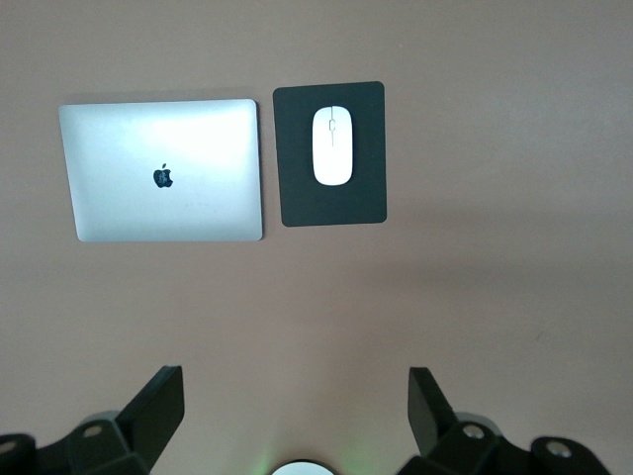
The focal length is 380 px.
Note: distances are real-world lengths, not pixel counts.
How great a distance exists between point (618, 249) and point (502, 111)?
28.7cm

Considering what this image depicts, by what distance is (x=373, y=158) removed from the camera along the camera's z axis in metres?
0.579

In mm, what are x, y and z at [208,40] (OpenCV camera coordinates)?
(-162, -294, 554)

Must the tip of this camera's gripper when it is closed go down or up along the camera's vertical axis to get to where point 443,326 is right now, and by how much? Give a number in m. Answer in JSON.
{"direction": "down", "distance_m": 0.077}

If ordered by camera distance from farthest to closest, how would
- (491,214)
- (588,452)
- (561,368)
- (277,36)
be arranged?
(561,368)
(491,214)
(277,36)
(588,452)

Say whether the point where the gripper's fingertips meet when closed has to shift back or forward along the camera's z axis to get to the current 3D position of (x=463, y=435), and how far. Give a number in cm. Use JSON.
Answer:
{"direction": "back", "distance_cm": 6.1}

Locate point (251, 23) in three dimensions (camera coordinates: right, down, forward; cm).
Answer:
(-9.8, -31.4, 54.7)

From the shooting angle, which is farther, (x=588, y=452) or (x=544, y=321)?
(x=544, y=321)

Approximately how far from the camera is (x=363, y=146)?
0.576 m

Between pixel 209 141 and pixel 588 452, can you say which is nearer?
pixel 588 452

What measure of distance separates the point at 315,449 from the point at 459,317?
0.352 metres

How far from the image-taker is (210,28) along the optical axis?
0.550 m

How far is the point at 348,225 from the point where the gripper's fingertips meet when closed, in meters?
0.450

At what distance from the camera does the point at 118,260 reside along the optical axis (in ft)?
2.067

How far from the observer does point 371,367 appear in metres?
0.652

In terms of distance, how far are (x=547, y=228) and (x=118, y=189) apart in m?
0.674

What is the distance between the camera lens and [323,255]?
615 mm

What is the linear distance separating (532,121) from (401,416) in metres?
0.523

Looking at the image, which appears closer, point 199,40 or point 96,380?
point 199,40

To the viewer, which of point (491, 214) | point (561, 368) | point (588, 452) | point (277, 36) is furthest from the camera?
point (561, 368)

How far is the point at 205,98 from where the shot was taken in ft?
1.873

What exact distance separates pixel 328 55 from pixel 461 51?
18.9 cm

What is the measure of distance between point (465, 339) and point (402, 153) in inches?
12.72

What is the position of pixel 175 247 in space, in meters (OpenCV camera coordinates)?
(-0.234, 0.010, 0.622)

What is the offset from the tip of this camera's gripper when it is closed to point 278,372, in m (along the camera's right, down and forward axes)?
(-0.061, 0.163, 0.496)

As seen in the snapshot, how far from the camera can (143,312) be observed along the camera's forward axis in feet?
2.124

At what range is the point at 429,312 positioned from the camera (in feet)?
2.057
